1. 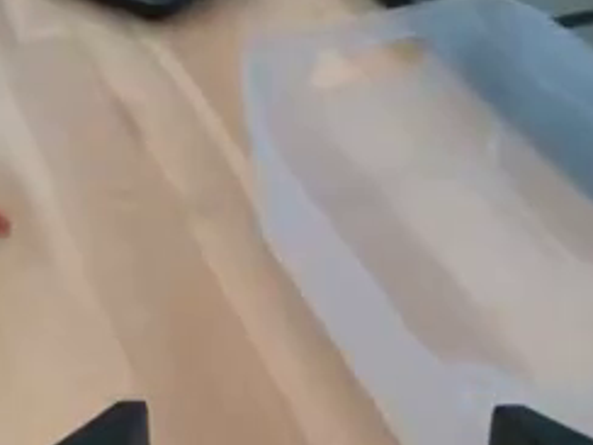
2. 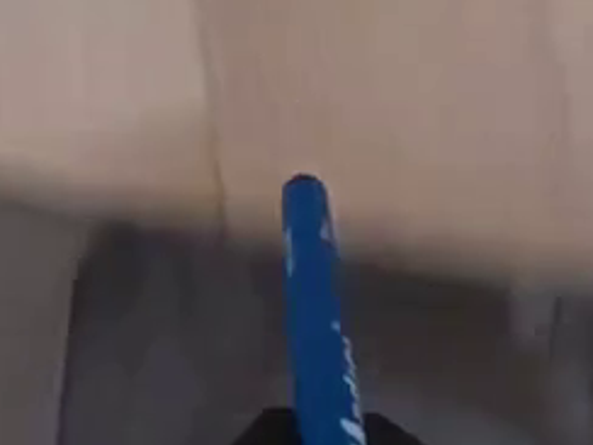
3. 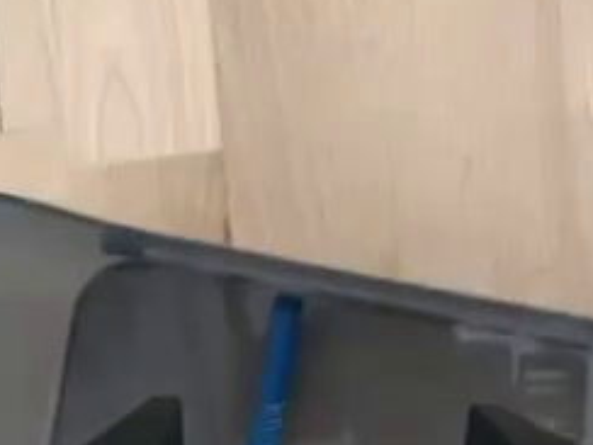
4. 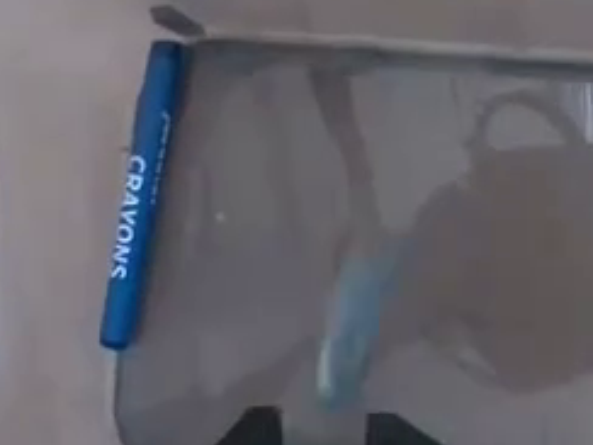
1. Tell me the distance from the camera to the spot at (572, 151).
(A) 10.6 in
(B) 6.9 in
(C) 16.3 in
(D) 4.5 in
(B) 6.9 in
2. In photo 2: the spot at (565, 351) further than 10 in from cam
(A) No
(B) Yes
(A) No
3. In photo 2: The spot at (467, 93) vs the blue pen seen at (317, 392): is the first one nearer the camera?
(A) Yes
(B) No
(B) No
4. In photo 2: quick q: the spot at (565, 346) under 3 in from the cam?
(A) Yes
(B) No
(B) No
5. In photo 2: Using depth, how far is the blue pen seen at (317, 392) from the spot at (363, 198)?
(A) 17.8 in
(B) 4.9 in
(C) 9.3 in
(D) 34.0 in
(B) 4.9 in
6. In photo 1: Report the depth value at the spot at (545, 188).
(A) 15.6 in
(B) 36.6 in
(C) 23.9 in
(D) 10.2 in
(A) 15.6 in
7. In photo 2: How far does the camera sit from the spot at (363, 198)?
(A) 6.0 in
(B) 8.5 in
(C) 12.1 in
(B) 8.5 in
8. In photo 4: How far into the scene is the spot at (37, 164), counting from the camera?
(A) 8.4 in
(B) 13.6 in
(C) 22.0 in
(A) 8.4 in
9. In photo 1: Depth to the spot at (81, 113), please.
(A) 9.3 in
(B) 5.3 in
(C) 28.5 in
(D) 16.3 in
(D) 16.3 in
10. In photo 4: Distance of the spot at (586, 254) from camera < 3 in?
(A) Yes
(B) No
(B) No
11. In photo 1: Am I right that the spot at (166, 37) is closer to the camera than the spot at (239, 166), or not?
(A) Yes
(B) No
(B) No
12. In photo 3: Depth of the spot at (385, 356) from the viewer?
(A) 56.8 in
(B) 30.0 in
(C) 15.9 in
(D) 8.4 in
(D) 8.4 in
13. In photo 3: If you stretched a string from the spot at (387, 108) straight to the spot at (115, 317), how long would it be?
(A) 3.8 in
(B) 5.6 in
(A) 3.8 in
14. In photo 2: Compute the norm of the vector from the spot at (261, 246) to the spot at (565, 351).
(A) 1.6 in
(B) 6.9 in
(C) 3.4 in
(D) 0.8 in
(C) 3.4 in
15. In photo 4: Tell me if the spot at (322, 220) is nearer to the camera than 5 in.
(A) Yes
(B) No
(B) No
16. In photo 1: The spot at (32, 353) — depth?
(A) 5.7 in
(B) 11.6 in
(B) 11.6 in
